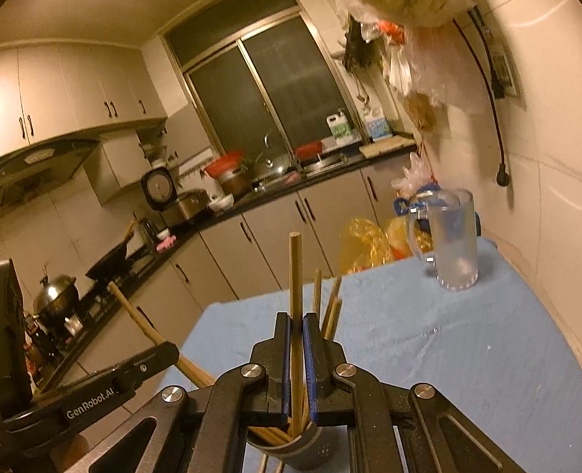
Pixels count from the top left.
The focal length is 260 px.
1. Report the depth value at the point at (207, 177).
I'd say 201.3 centimeters.
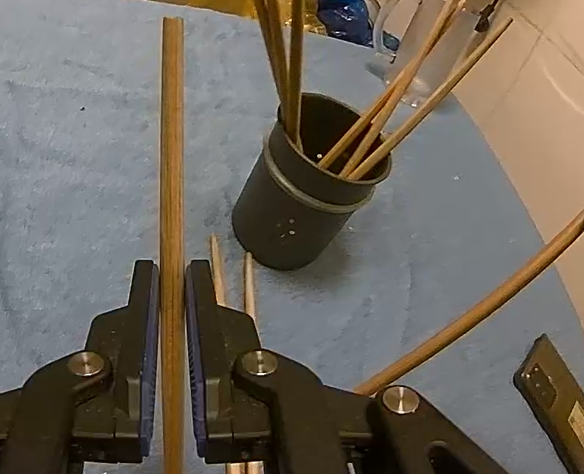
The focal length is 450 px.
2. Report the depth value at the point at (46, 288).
I'd say 24.6 centimeters.
